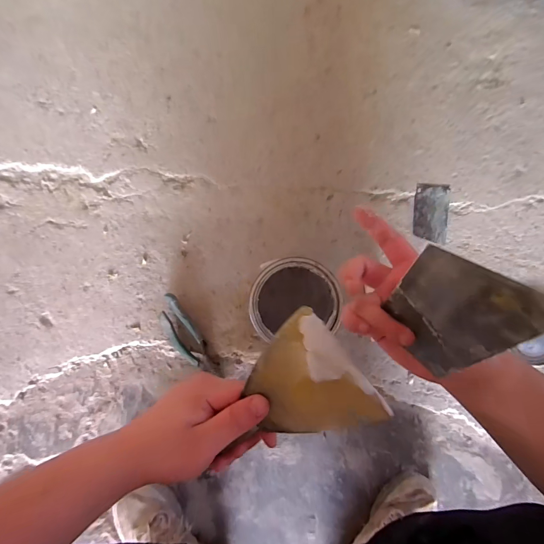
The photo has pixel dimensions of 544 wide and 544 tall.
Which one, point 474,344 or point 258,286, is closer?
point 474,344

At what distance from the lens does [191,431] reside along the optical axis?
24.9 centimetres

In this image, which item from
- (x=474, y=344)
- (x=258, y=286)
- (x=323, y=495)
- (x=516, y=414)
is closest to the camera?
(x=474, y=344)

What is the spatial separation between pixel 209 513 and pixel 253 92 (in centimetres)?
89.1

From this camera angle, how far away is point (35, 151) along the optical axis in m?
0.71

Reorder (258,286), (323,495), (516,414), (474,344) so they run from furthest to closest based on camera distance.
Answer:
(323,495) → (258,286) → (516,414) → (474,344)

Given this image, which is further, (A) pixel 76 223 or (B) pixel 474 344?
(A) pixel 76 223

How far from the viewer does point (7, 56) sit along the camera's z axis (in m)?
0.73

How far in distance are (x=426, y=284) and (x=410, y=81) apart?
67.7 centimetres

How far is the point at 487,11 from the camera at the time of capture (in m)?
0.73

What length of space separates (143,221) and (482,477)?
2.907 ft

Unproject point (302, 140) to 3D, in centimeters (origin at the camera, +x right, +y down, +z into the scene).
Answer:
(6.6, -28.3, 70.5)

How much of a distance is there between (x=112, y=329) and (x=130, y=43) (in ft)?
2.09

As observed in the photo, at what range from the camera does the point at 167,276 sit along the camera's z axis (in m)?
0.69

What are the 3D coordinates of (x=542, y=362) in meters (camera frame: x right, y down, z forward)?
(0.569, 0.190, 0.689)

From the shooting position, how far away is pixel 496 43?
719 mm

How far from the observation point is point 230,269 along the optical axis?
2.273 feet

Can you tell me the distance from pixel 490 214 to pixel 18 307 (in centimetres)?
100.7

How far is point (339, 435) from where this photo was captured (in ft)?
2.22

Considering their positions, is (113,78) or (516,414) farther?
(113,78)

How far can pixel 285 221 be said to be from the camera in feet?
2.29

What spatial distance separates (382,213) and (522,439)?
0.50 meters

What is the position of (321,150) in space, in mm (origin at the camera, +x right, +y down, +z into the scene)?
(107, -261, 702)
